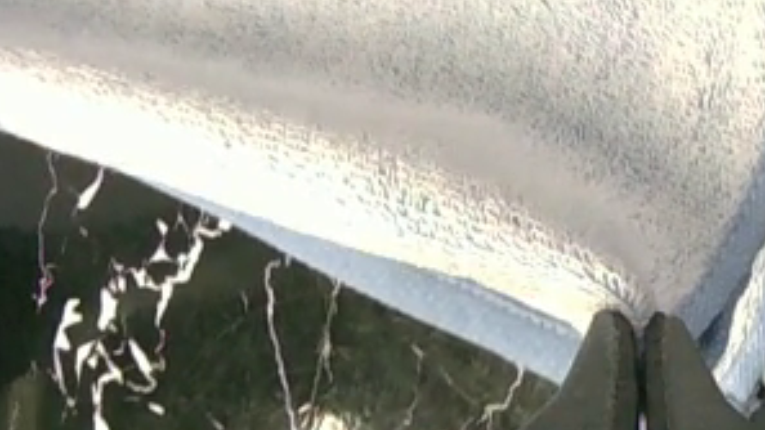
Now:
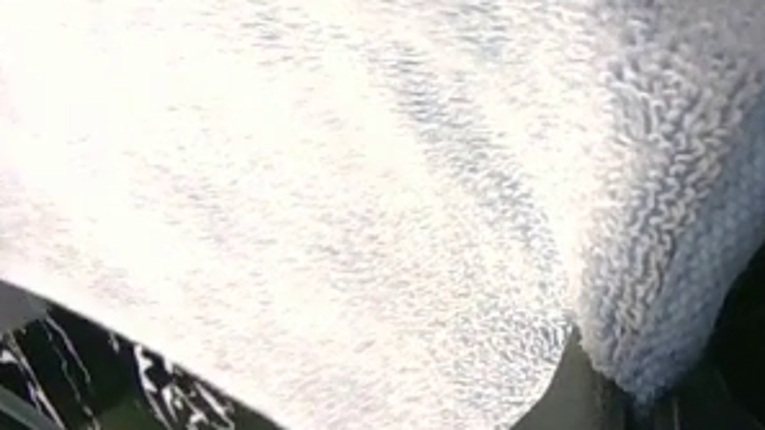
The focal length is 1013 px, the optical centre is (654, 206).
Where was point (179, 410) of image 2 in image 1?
[90, 370]
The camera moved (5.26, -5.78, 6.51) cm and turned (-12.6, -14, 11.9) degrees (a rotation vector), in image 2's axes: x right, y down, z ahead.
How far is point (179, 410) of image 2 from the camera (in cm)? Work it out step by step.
Match in image 1: (90, 370)
Lens distortion: small
Corrected for the turn = (90, 370) rotated by (12.6, 14, -11.9) degrees = (405, 218)
Parallax in x = 405 - 179 = 226 px
Pixels from centre = 405 - 654 = -249 px
Depth = (focal length · move right - pixels from centre · move ahead) / parallax = (1013 · 5.26 - (-249) · 6.51) / 226 = (5328.38 - (-1620.99)) / 226 = 6949.37 / 226 = 30.7 cm
